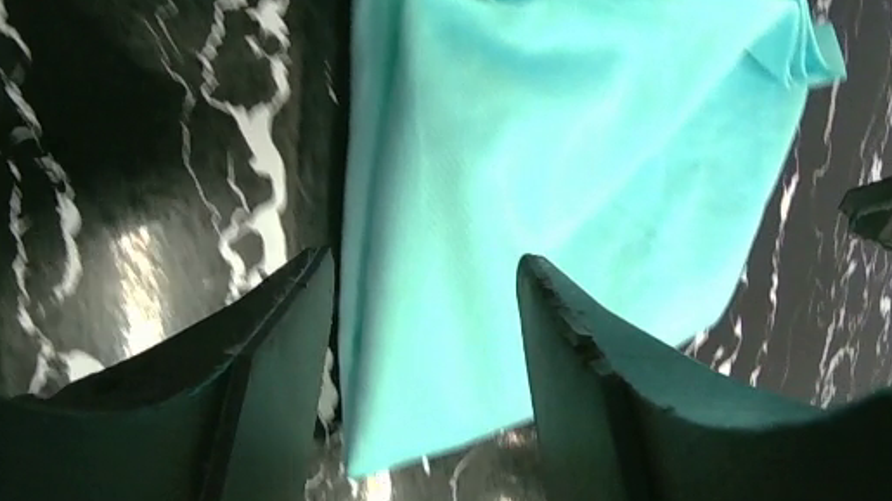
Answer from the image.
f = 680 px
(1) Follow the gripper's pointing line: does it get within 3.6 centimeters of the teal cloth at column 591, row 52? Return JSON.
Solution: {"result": false}
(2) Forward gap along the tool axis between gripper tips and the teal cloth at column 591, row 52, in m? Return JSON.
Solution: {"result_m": 0.089}
